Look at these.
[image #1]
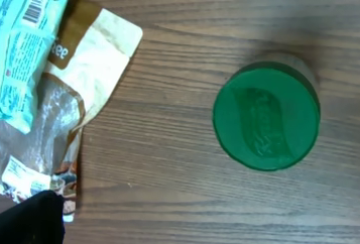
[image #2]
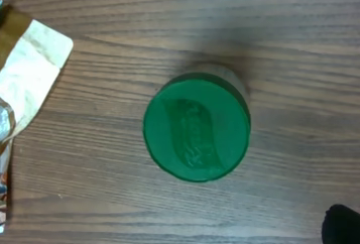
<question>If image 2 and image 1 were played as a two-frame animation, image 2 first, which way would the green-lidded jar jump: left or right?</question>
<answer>Right</answer>
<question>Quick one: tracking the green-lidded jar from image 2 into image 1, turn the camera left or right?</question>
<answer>Right</answer>
